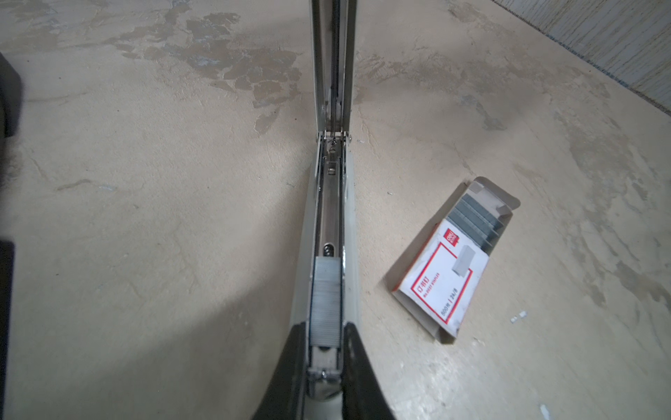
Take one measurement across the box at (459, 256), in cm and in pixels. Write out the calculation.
True span ≈ 4.1 cm
Edges: (429, 237), (482, 272)
Span in the image = √((482 − 429)² + (272 − 237)²) = 64 px
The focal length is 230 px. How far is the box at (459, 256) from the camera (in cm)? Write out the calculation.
Depth = focal length × true span / span in the image = 230 × 4.1 / 64 = 14.7 cm
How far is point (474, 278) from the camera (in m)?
0.155
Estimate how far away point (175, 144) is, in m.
0.176
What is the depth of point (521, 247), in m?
0.189
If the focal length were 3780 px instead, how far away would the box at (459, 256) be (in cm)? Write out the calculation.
Depth = focal length × true span / span in the image = 3780 × 4.1 / 64 = 242.2 cm
